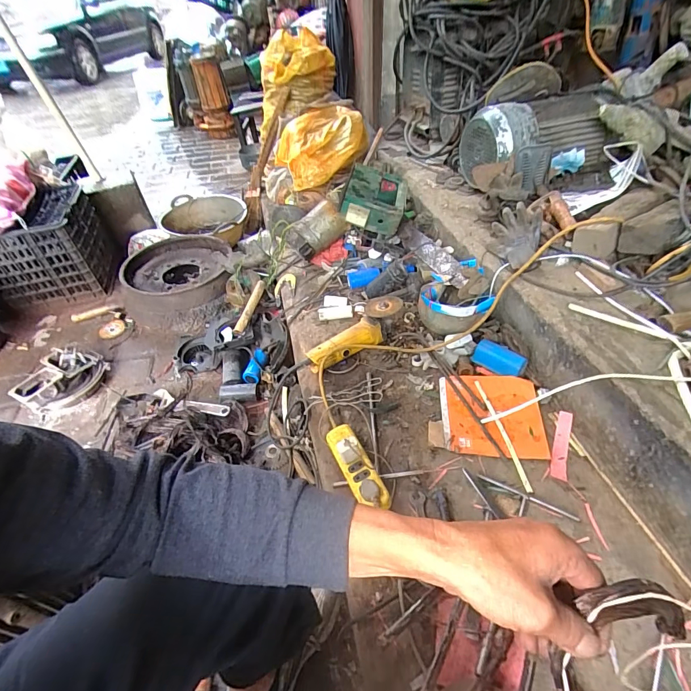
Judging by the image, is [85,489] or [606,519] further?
[606,519]

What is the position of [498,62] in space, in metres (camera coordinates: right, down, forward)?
(0.544, -1.005, 1.400)

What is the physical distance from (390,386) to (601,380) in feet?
1.422

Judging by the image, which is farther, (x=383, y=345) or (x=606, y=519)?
(x=383, y=345)

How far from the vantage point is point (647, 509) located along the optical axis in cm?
68.6

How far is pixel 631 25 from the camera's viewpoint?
4.541ft

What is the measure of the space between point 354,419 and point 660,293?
71.6 centimetres

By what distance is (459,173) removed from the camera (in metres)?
1.446

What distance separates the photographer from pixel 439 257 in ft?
3.871

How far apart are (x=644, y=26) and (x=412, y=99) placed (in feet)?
2.758

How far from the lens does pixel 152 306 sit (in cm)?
142.9

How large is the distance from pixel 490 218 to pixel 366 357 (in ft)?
1.894

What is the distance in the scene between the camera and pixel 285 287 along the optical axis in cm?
135.1

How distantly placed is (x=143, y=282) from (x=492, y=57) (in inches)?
58.99

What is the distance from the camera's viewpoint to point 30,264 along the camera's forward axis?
1.533 meters

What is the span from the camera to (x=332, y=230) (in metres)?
1.374

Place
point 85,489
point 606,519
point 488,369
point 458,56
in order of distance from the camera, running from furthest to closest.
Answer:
1. point 458,56
2. point 488,369
3. point 606,519
4. point 85,489

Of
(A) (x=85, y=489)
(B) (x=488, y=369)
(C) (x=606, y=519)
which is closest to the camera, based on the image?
(A) (x=85, y=489)

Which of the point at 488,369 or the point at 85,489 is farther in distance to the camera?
the point at 488,369

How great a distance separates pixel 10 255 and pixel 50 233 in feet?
0.604

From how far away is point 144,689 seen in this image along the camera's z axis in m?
0.341

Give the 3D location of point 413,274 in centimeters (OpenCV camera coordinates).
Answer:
(20.1, -21.1, 116.7)

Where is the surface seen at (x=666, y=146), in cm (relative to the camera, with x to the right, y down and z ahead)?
(88.2, -54.6, 108.3)
